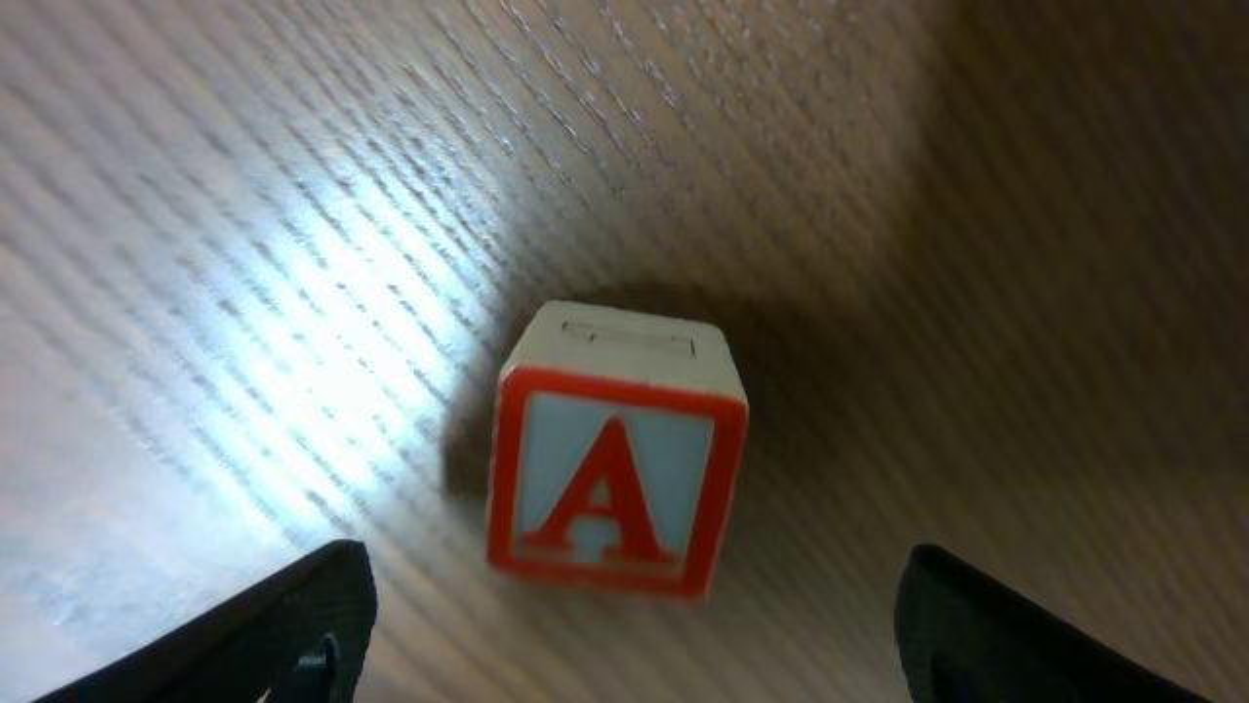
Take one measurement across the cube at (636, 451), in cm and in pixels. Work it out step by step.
True span ≈ 3.0 cm
Edge pixels: (495, 433), (737, 464)
Apparent span = √((737 - 495)² + (464 - 433)²) = 244 px
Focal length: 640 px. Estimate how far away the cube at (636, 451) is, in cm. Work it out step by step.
Depth = focal length · true span / apparent span = 640 · 3.0 / 244 = 7.9 cm
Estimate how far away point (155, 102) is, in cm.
9.5
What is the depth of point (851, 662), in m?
0.13
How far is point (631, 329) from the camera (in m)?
0.09
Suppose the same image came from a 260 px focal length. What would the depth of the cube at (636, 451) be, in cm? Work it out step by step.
Depth = focal length · true span / apparent span = 260 · 3.0 / 244 = 3.2 cm
